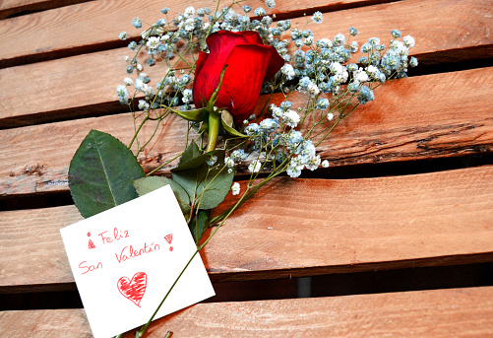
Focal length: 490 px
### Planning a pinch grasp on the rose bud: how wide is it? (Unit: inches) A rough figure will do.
about 2 inches

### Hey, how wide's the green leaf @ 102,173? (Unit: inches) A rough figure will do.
about 2 inches

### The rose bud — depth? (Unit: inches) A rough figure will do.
about 13 inches

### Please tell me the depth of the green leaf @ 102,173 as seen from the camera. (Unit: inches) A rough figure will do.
about 13 inches

